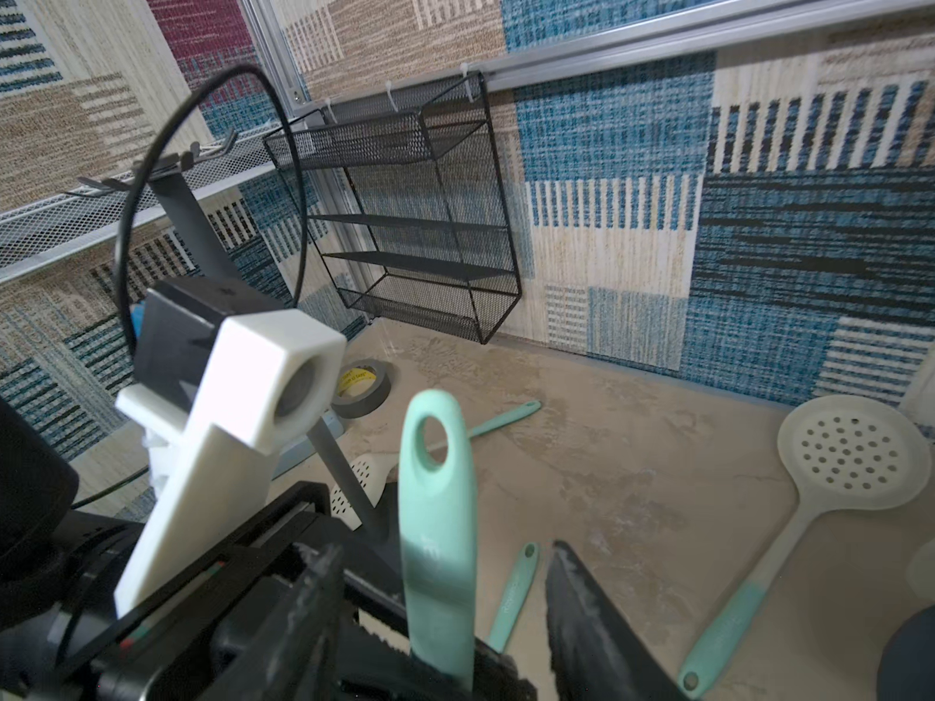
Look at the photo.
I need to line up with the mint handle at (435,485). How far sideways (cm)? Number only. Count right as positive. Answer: -0.3
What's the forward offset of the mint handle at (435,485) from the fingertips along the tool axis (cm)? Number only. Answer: 1.5
